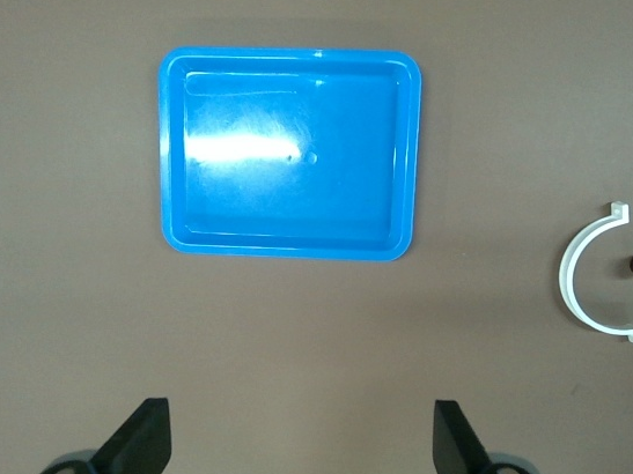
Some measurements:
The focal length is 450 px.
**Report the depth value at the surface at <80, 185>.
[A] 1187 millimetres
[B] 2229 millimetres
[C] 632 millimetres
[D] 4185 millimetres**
[C] 632 millimetres

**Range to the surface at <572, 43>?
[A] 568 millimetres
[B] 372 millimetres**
[A] 568 millimetres

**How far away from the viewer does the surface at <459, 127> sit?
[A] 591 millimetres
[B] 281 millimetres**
[A] 591 millimetres

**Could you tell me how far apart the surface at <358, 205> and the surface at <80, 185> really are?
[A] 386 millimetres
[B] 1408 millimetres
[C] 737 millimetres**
[A] 386 millimetres

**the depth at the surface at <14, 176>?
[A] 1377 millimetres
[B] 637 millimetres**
[B] 637 millimetres

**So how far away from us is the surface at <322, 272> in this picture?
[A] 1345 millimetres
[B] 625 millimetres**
[B] 625 millimetres

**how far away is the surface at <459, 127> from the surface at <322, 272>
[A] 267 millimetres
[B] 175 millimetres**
[A] 267 millimetres

